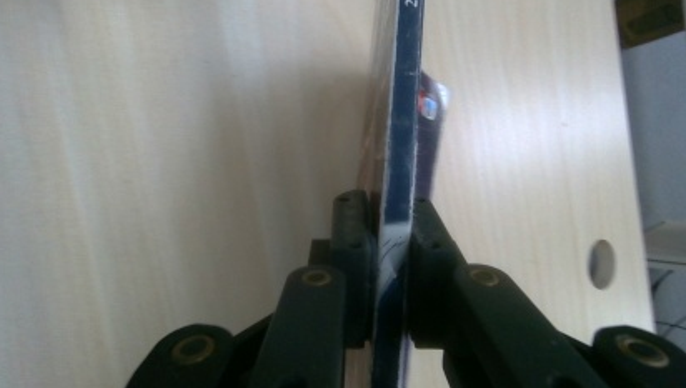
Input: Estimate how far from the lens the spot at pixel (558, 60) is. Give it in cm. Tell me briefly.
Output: Looks like 32.6 cm.
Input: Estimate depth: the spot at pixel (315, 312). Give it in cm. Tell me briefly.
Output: It's about 6.2 cm away.
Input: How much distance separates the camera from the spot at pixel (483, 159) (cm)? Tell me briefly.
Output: Estimated at 28.1 cm.
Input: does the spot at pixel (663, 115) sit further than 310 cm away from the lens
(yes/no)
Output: no
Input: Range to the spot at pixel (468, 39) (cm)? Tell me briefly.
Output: It's roughly 27.7 cm from the lens.
